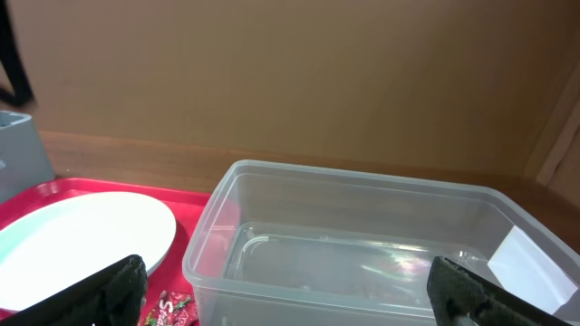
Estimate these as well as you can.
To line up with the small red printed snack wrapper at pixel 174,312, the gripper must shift left.
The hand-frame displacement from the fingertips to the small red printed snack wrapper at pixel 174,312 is 4.0 inches to the left, 6.3 inches down and 4.3 inches forward.
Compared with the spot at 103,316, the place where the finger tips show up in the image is higher.
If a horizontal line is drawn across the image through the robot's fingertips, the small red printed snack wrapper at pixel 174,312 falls below it.
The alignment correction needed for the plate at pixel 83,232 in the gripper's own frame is 9.7 inches to the left and 6.0 inches down.
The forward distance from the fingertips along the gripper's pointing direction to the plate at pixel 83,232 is 8.4 inches.
